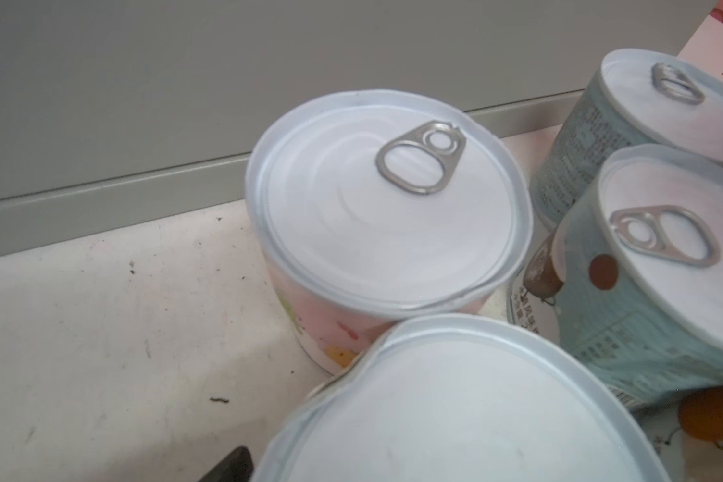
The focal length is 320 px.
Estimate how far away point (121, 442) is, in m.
0.100
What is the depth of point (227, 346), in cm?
11.8
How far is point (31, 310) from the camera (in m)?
0.114
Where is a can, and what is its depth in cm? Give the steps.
Pixel: (388, 201)
Endpoints: (266, 262), (510, 154)
Size in pixels = sqrt((510 - 266)**2 + (262 - 154)**2) = 267 px
Physical size ~ 7.5 cm
Depth = focal length * physical size / size in pixels = 320 * 7.5 / 267 = 9.0 cm
